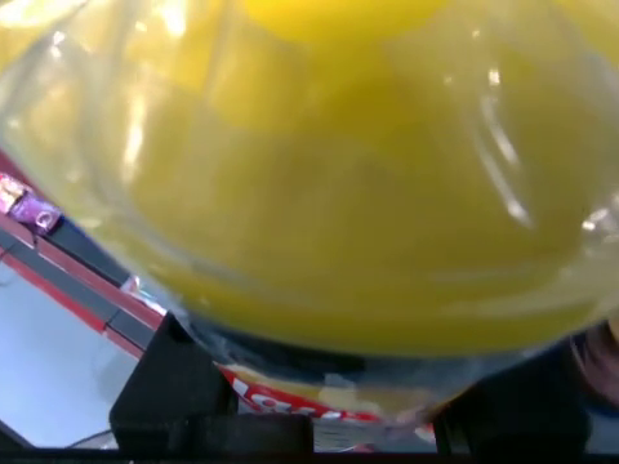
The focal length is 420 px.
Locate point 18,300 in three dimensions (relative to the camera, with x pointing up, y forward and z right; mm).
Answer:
(-211, 1247, -890)

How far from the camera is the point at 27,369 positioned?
3.772 feet

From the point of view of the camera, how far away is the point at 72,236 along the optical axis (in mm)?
783

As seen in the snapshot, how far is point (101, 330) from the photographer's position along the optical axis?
1.12m

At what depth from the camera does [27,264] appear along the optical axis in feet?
3.99

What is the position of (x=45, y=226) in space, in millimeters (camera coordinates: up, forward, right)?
(11, 792, -511)

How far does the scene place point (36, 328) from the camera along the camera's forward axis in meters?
1.20

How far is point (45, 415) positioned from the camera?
3.577ft

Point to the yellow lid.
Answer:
(330, 168)

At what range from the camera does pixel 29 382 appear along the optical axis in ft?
3.72

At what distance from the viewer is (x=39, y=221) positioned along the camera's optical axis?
79.7 centimetres

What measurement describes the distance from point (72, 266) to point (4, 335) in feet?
2.20
